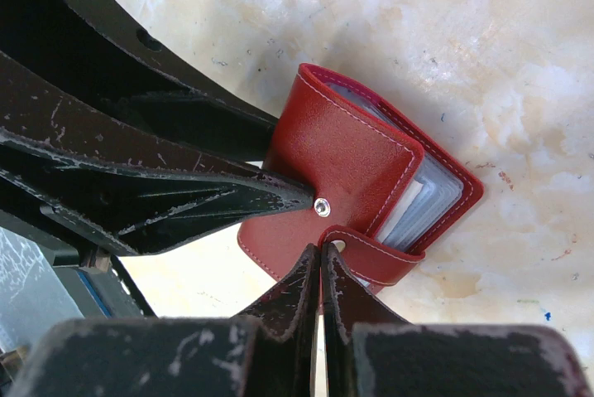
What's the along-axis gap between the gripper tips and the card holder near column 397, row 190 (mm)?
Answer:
about 8 mm
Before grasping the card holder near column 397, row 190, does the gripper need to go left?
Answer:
no
